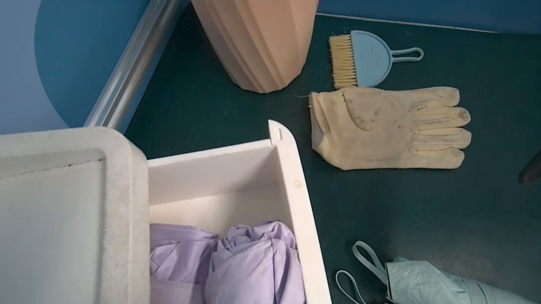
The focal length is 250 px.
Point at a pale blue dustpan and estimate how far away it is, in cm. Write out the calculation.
Location: (374, 59)
Endpoints: (354, 59), (421, 50)
Size in the image = sqrt((421 - 354)^2 + (59 - 50)^2) = 68 px
Physical size: about 12.1 cm
Depth = focal length * physical size / size in the image = 250 * 12.1 / 68 = 44.5 cm
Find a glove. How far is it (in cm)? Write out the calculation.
Location: (376, 128)
Endpoints: (312, 129), (460, 127)
Size in the image = sqrt((460 - 312)^2 + (129 - 127)^2) = 148 px
Physical size: about 23.1 cm
Depth = focal length * physical size / size in the image = 250 * 23.1 / 148 = 39.0 cm
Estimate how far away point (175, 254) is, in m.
0.189
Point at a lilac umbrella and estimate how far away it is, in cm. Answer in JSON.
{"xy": [255, 293], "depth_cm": 15.2}
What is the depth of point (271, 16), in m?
0.310
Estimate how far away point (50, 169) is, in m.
0.173
